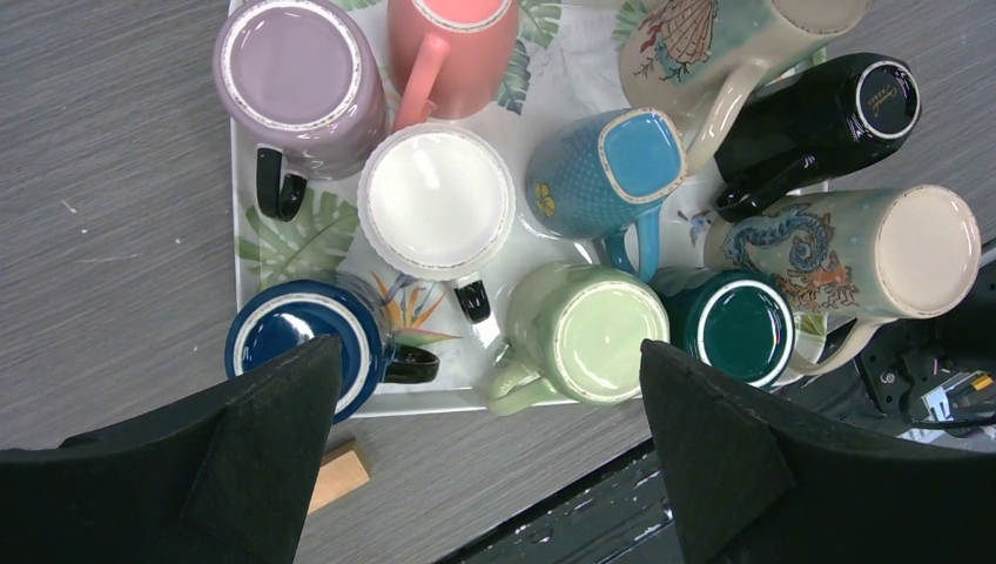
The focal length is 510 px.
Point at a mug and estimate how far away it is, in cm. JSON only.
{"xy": [866, 253], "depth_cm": 27.5}
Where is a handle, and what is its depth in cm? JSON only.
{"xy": [416, 106], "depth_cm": 29.2}
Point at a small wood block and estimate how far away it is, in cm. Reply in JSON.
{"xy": [343, 475], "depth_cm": 33.8}
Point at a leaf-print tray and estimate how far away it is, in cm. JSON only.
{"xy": [562, 79], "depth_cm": 37.8}
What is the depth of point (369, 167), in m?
0.26
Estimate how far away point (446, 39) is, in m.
0.27
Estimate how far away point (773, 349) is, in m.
0.32
